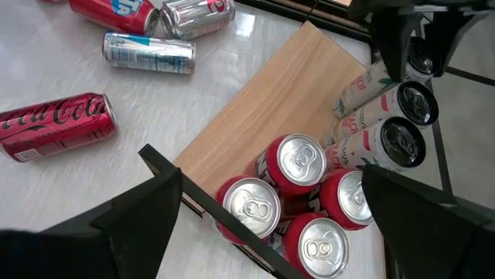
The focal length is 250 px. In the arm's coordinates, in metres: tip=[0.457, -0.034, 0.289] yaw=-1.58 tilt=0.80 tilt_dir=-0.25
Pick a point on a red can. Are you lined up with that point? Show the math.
Red can: pixel (50, 127)
Where the gripper would land if lowered straight down: (227, 213)
Error right in the image ~ -0.199 m
Error up in the image ~ 0.102 m
Image right, in the arm's axes = (cos(yaw), sin(yaw)) = (cos(-1.58), sin(-1.58)) = (-0.009, -1.000)
Image up, in the arm's axes = (-sin(yaw), cos(yaw)) = (1.000, -0.009)
Move = error right * image right + error up * image up = -0.199 * (-0.009, -1.000) + 0.102 * (1.000, -0.009) = (0.104, 0.198) m
New position = tip + move = (0.457, -0.034) + (0.104, 0.198) = (0.561, 0.164) m
Distance to move = sqrt(0.104**2 + 0.198**2) = 0.224 m
Lined up (within 0.02 m)? 0.224 >= 0.02, so no
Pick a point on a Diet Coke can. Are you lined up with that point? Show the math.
Diet Coke can: pixel (246, 196)
Where the gripper would land if lowered straight down: (227, 213)
Error right in the image ~ 0.019 m
Error up in the image ~ 0.017 m
Image right, in the arm's axes = (cos(yaw), sin(yaw)) = (cos(-1.58), sin(-1.58)) = (-0.009, -1.000)
Image up, in the arm's axes = (-sin(yaw), cos(yaw)) = (1.000, -0.009)
Move = error right * image right + error up * image up = 0.019 * (-0.009, -1.000) + 0.017 * (1.000, -0.009) = (0.017, -0.019) m
New position = tip + move = (0.457, -0.034) + (0.017, -0.019) = (0.474, -0.053) m
Distance to move = sqrt(0.017**2 + (-0.019)**2) = 0.025 m
Lined up (within 0.02 m)? 0.025 >= 0.02, so no
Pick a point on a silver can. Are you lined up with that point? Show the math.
Silver can: pixel (133, 51)
Where the gripper would land if lowered straight down: (227, 213)
Error right in the image ~ -0.132 m
Error up in the image ~ 0.239 m
Image right, in the arm's axes = (cos(yaw), sin(yaw)) = (cos(-1.58), sin(-1.58)) = (-0.009, -1.000)
Image up, in the arm's axes = (-sin(yaw), cos(yaw)) = (1.000, -0.009)
Move = error right * image right + error up * image up = -0.132 * (-0.009, -1.000) + 0.239 * (1.000, -0.009) = (0.240, 0.130) m
New position = tip + move = (0.457, -0.034) + (0.240, 0.130) = (0.697, 0.096) m
Distance to move = sqrt(0.240**2 + 0.130**2) = 0.273 m
Lined up (within 0.02 m)? 0.273 >= 0.02, so no
